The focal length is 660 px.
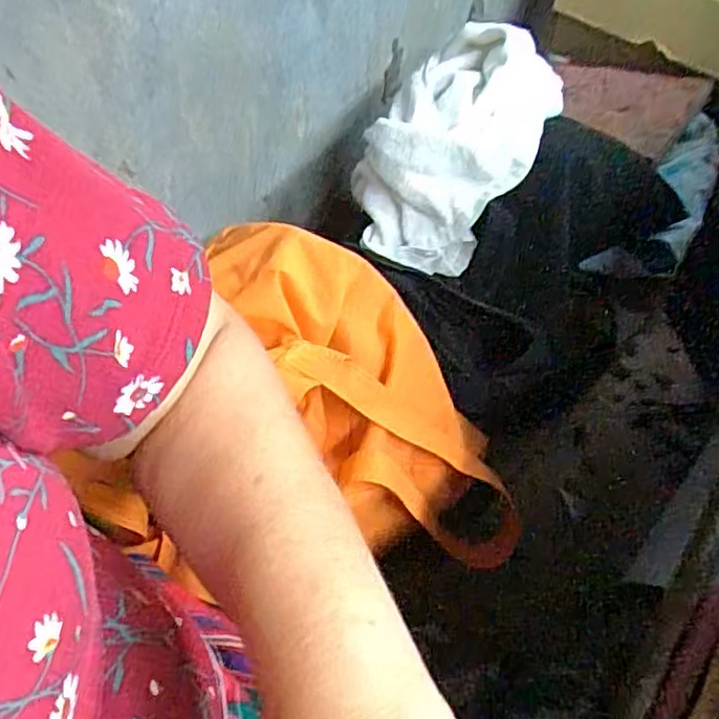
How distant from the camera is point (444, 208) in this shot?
0.577 m

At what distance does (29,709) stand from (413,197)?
49.3cm

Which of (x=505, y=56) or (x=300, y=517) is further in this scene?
(x=505, y=56)

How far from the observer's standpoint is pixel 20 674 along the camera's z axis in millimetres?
181

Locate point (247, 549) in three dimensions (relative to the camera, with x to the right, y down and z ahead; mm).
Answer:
(-39, 66, 229)

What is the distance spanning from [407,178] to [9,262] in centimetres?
44.9

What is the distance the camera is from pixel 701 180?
0.697 metres

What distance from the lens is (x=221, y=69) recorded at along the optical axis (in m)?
0.545

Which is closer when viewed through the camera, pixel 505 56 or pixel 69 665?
pixel 69 665

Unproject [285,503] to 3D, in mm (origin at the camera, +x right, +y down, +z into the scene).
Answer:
(-27, 53, 242)

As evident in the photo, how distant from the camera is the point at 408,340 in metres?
0.468

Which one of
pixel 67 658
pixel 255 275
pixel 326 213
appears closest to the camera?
pixel 67 658

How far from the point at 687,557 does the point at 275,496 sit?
0.722 m

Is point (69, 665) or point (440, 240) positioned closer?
point (69, 665)

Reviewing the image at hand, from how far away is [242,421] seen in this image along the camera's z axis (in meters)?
0.267

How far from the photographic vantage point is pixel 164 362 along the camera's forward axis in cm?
24.7

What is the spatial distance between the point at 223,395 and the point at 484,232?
365mm

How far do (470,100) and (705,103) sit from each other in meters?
0.328

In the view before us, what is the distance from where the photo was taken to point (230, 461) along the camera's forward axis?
252mm

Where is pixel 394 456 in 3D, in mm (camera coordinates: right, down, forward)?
(24, 66, 449)

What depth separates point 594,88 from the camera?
34.46 inches

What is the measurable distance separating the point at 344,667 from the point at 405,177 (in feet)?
1.532

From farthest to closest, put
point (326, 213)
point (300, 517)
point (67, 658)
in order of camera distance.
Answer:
point (326, 213)
point (300, 517)
point (67, 658)
